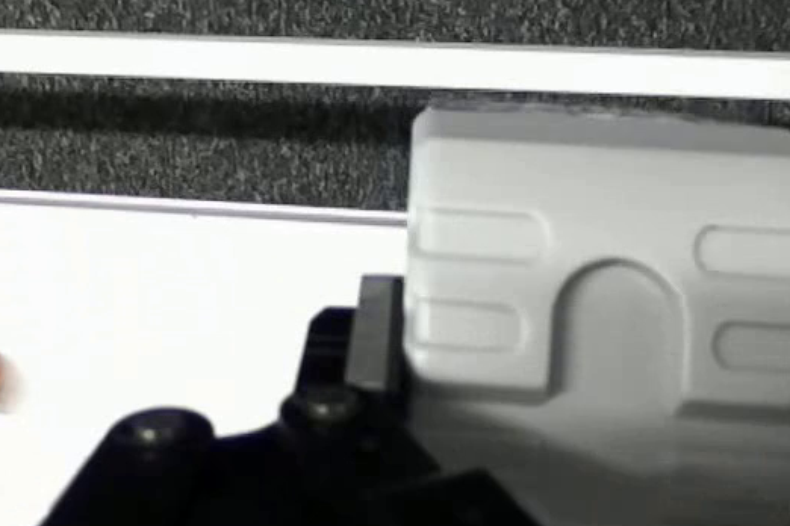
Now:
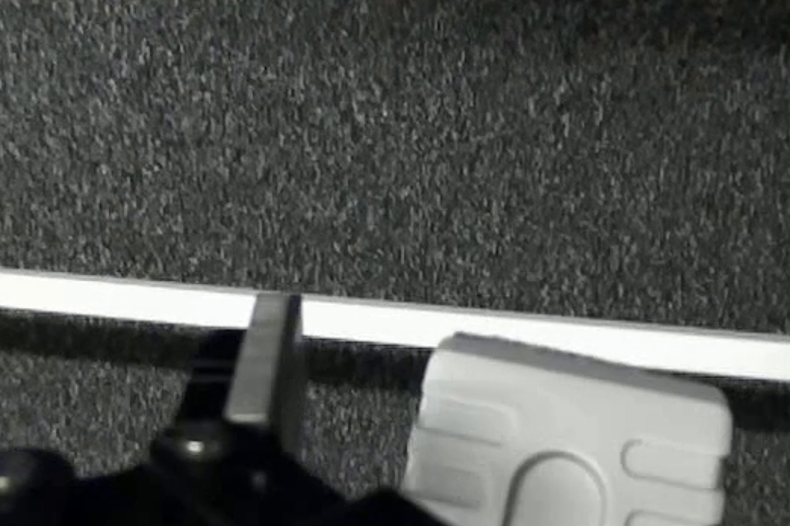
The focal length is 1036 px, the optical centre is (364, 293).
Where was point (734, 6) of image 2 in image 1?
out of view
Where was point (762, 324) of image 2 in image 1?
[749, 50]
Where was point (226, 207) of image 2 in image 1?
out of view
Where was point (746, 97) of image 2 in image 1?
out of view
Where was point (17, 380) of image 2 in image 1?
out of view
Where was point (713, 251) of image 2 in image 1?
out of view
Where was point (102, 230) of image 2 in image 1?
out of view
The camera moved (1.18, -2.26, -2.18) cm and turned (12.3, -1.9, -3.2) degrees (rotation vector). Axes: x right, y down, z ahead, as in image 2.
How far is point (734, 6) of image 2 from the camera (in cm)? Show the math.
Match in image 1: out of view, so can't triangulate
Depth ≈ 81.2 cm
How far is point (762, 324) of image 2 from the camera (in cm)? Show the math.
Match in image 1: (749, 50)
Lens distortion: small
Corrected for the turn = (749, 50) rotated by (-12.3, 1.9, 3.2) degrees = (785, 297)
Parallax in y = 297 - 324 = -27 px
Pixels from centre = 297 - 293 = 4 px
Depth = (focal length · move down - pixels from centre · move ahead) / parallax = (1036 · (-2.26) - 4 · (-2.18)) / (-27) = (-2341.36 - (-8.72)) / (-27) = -2332.64 / (-27) = 86.4 cm
